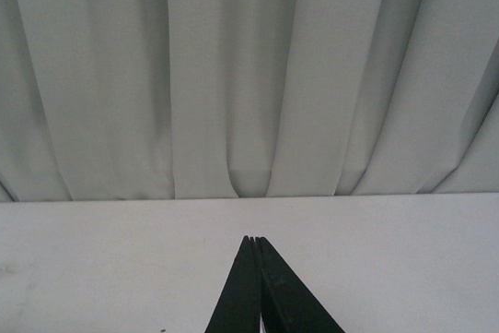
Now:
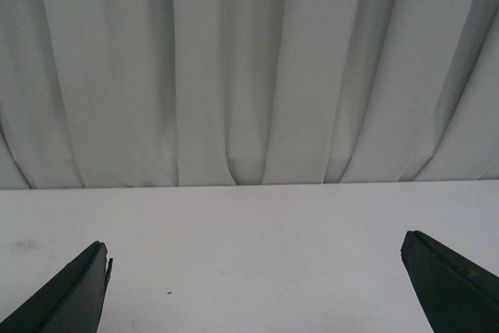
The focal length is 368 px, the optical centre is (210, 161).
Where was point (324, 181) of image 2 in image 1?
[335, 193]
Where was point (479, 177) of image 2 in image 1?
out of view
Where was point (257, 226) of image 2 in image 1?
hidden
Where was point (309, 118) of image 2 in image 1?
[322, 127]
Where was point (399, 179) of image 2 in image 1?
[417, 191]
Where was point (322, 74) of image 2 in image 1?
[338, 77]
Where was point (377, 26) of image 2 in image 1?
[402, 22]
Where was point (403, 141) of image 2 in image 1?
[426, 151]
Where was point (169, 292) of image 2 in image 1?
[163, 330]
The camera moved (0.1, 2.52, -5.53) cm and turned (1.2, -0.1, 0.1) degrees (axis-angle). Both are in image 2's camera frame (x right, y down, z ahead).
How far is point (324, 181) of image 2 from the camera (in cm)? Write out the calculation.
Match in image 1: (335, 193)
Lens distortion: small
Corrected for the turn = (335, 193) rotated by (-1.2, 0.1, -0.1) degrees = (336, 201)
Disparity in y = 201 - 181 = 20 px
Pixels from centre = 201 - 161 = 40 px
Depth = (focal length × move down - pixels from centre × move ahead) / disparity = (368 × 2.52 - 40 × (-5.53)) / 20 = (927.36 - (-221.2)) / 20 = 1148.56 / 20 = 57.4 cm
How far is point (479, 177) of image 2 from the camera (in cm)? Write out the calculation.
Match in image 1: out of view, so can't triangulate
Estimated depth ≈ 58.6 cm
